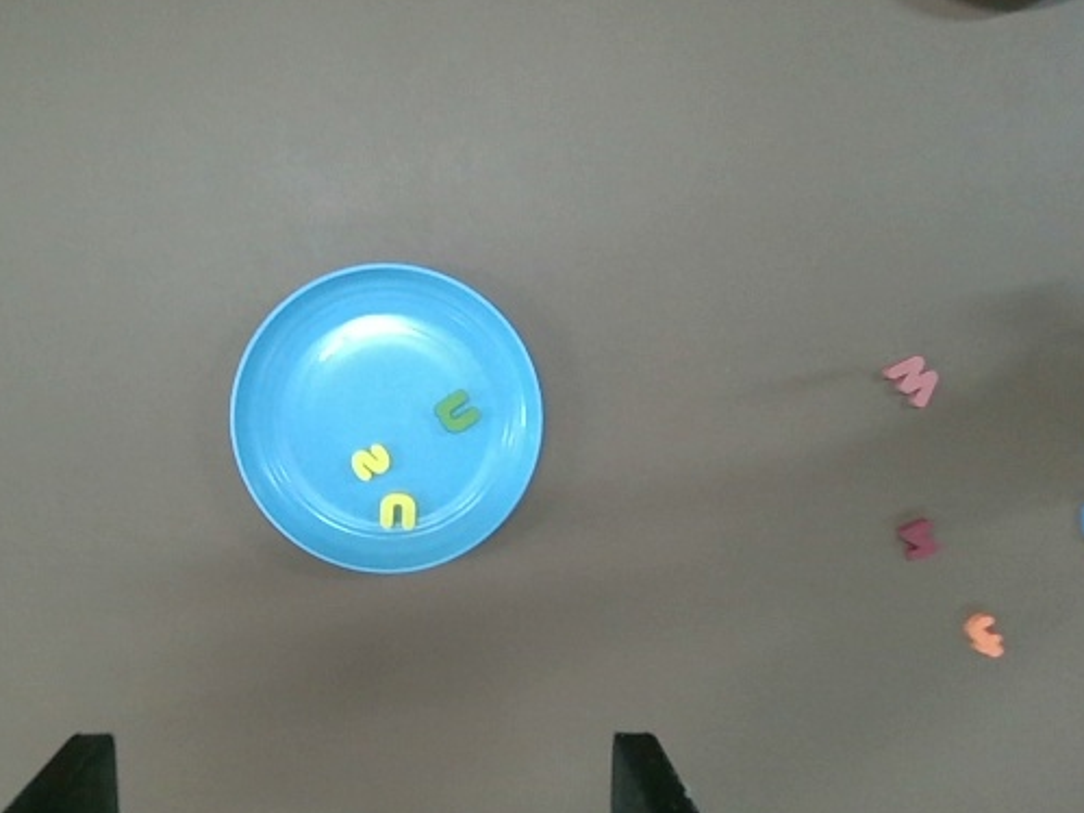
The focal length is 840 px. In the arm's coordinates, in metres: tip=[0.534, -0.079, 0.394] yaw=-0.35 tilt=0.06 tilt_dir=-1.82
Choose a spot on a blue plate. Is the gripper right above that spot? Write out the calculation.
Blue plate: pixel (385, 407)
Going straight down, the gripper lands at: (400, 441)
Offset right in the picture ≈ -0.009 m
Offset up in the picture ≈ 0.022 m
Picture right, in the arm's axes = (cos(yaw), sin(yaw)) = (cos(-0.35), sin(-0.35)) = (0.939, -0.343)
Picture up, in the arm's axes = (-sin(yaw), cos(yaw)) = (0.343, 0.939)
Move = offset right × picture right + offset up × picture up = -0.009 × (0.939, -0.343) + 0.022 × (0.343, 0.939) = (-0.001, 0.024) m
Goal = tip + move = (0.534, -0.079) + (-0.001, 0.024) = (0.533, -0.055) m
Distance to move = √((-0.001)² + 0.024²) = 0.024 m
Lined up (within 0.02 m)? 0.024 ≥ 0.02, so no
